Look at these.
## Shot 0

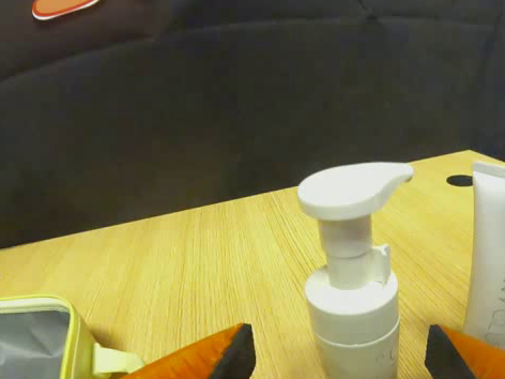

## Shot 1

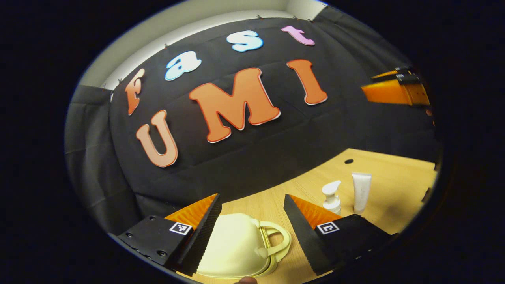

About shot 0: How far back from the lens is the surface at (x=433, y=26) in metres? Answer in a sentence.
Relative to the camera, the surface at (x=433, y=26) sits at a depth of 0.487 m.
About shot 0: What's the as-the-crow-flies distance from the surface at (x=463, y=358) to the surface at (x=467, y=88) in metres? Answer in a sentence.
The distance separating the surface at (x=463, y=358) and the surface at (x=467, y=88) is roughly 0.645 m.
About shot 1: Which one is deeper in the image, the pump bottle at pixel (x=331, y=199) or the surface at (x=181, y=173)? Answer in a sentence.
Comparing the pump bottle at pixel (x=331, y=199) and the surface at (x=181, y=173), the more distant object is the surface at (x=181, y=173).
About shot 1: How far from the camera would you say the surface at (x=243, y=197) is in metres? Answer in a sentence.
The photo places the surface at (x=243, y=197) at a depth of 0.707 m.
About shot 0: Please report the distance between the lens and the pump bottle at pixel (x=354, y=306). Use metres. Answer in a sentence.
The distance between the camera and the pump bottle at pixel (x=354, y=306) comes out to 0.136 m.
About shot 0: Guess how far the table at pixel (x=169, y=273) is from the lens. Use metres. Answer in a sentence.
The table at pixel (x=169, y=273) appears at a camera distance of 0.434 m.
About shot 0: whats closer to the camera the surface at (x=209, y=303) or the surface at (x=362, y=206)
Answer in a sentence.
Between the surface at (x=209, y=303) and the surface at (x=362, y=206), the one more in the foreground is the surface at (x=362, y=206).
